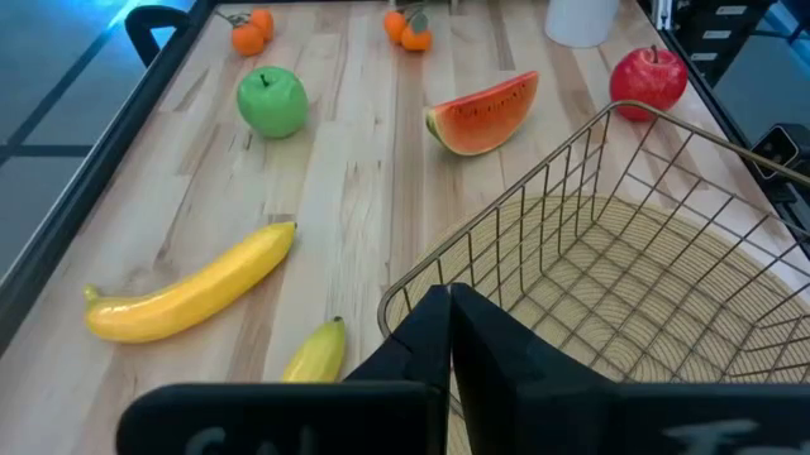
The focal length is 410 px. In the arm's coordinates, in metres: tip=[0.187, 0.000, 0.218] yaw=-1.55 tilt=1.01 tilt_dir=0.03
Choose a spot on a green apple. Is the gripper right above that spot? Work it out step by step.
Green apple: pixel (271, 95)
Where the gripper would land: below the image
Gap right in the image ~ -0.165 m
Gap up in the image ~ 0.345 m
Image right, in the arm's axes = (cos(yaw), sin(yaw)) = (cos(-1.55), sin(-1.55)) = (0.021, -1.000)
Image up, in the arm's axes = (-sin(yaw), cos(yaw)) = (1.000, 0.021)
Move = gap right * image right + gap up * image up = -0.165 * (0.021, -1.000) + 0.345 * (1.000, 0.021) = (0.342, 0.172) m
Target = tip + move = (0.187, 0.000) + (0.342, 0.172) = (0.529, 0.172) m
Distance to move = sqrt(0.342**2 + 0.172**2) = 0.383 m
Lined up (within 0.02 m)? 0.383 >= 0.02, so no
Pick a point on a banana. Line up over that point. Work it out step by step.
Banana: pixel (128, 320)
Where the gripper would land: below the image
Gap right in the image ~ -0.241 m
Gap up in the image ~ 0.093 m
Image right, in the arm's axes = (cos(yaw), sin(yaw)) = (cos(-1.55), sin(-1.55)) = (0.021, -1.000)
Image up, in the arm's axes = (-sin(yaw), cos(yaw)) = (1.000, 0.021)
Move = gap right * image right + gap up * image up = -0.241 * (0.021, -1.000) + 0.093 * (1.000, 0.021) = (0.088, 0.243) m
Target = tip + move = (0.187, 0.000) + (0.088, 0.243) = (0.275, 0.243) m
Distance to move = sqrt(0.088**2 + 0.243**2) = 0.258 m
Lined up before moving (within 0.02 m)? 0.258 >= 0.02, so no
